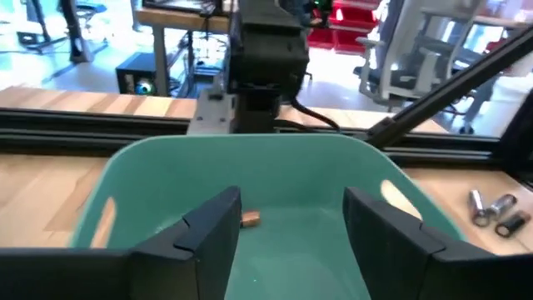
To start with the leftmost of the two items in the image, which should the arm pick up, the copper-topped battery at (251,220) or the black-and-silver battery at (480,219)? Return JSON.
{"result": "the copper-topped battery"}
Is the black-and-silver battery at (480,219) inside a full-height crop that spans from the image's right edge to the gripper? Return JSON.
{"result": "yes"}
